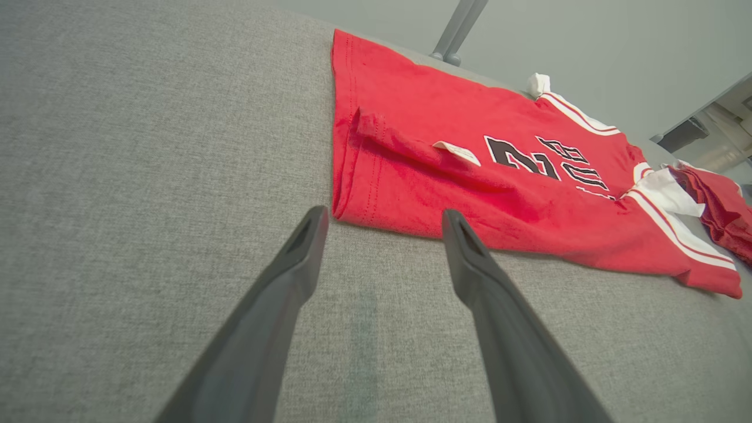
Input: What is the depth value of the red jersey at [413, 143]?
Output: 18.6 centimeters
